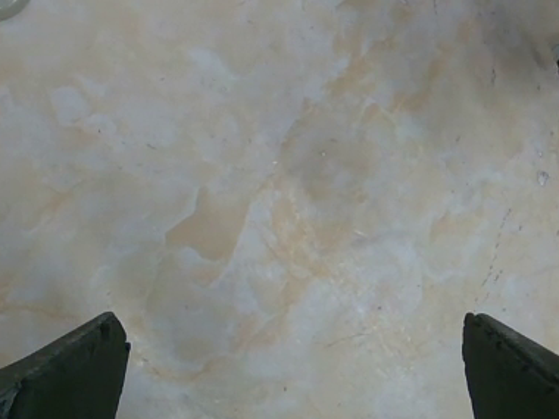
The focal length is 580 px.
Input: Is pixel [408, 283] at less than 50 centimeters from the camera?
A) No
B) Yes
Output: B) Yes
